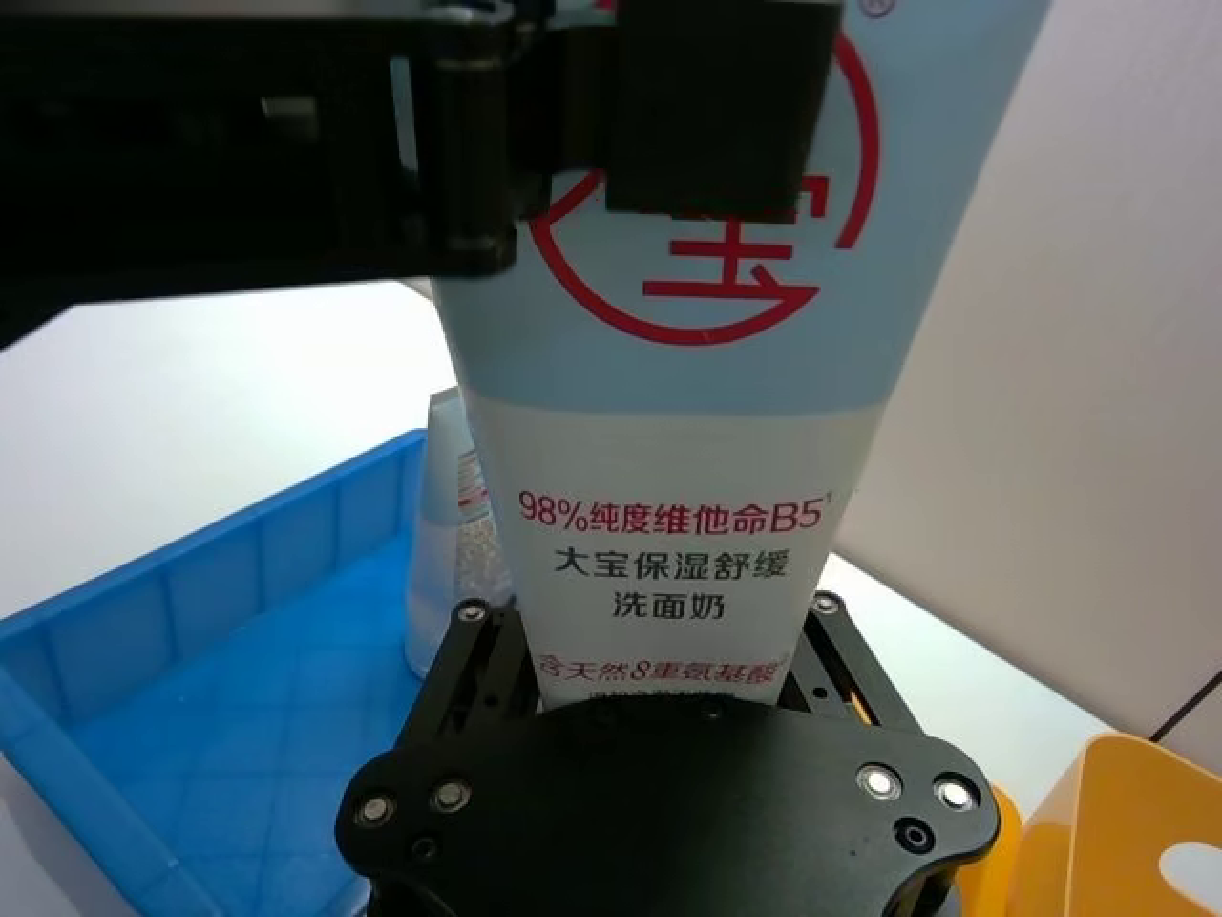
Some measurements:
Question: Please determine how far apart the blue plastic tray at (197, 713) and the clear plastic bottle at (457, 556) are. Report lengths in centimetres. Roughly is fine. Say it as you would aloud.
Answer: fifteen centimetres

